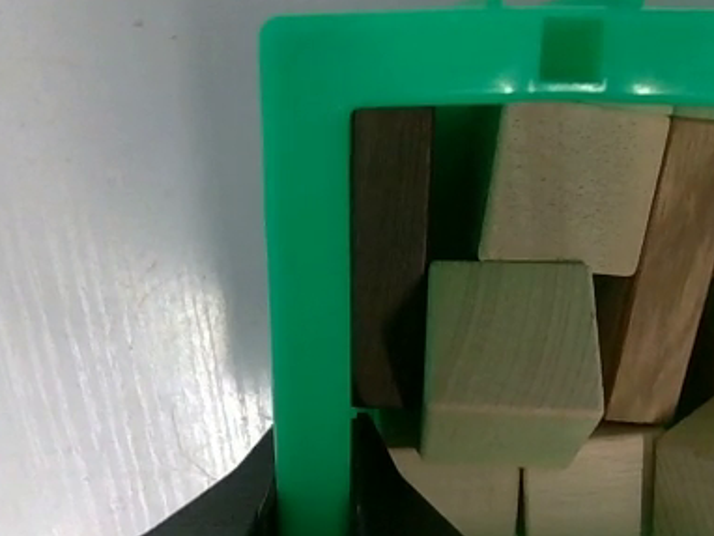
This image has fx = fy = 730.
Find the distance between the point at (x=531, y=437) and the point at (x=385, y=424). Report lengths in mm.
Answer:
29 mm
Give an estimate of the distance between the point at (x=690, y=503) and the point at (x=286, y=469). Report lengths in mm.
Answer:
92 mm
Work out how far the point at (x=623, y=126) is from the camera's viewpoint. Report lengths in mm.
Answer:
131 mm
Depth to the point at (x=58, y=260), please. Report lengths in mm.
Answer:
165 mm
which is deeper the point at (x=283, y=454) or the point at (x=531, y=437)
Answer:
the point at (x=531, y=437)
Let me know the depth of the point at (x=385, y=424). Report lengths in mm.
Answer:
143 mm
